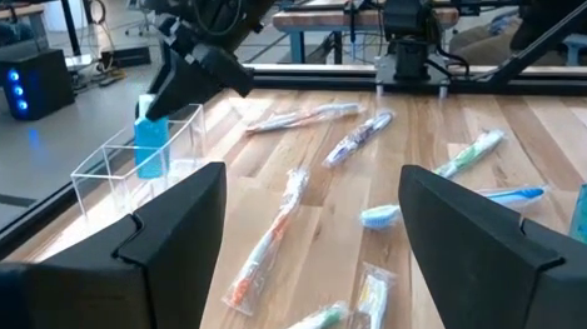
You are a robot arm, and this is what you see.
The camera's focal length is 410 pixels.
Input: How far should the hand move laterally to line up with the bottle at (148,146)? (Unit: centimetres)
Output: left by 14.7
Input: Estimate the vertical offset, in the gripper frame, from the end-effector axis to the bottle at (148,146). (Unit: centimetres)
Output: down by 11.2
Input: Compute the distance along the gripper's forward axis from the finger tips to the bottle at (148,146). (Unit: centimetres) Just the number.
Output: 28.0
